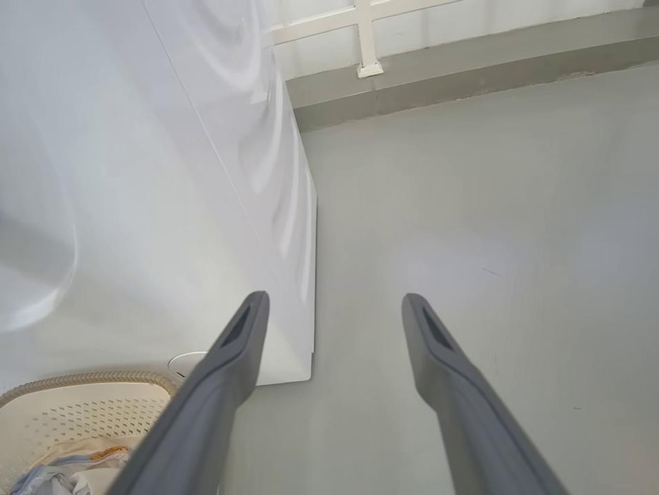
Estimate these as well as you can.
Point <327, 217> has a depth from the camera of 0.668 meters.
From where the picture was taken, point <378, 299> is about 0.511 meters away.
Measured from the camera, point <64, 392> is 0.375 meters away.
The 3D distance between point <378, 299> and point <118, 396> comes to 0.354 meters.
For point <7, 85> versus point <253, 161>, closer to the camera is point <7, 85>.
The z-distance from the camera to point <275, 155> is 0.407 meters.
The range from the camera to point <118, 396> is 0.373 meters.
